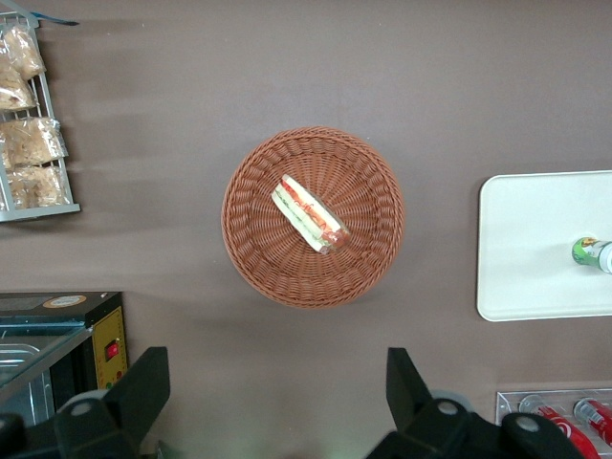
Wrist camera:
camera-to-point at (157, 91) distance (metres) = 0.585
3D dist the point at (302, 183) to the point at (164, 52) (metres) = 0.296
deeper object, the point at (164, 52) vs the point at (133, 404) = point at (164, 52)
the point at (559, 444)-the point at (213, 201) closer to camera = point at (559, 444)
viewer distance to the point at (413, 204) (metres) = 0.623
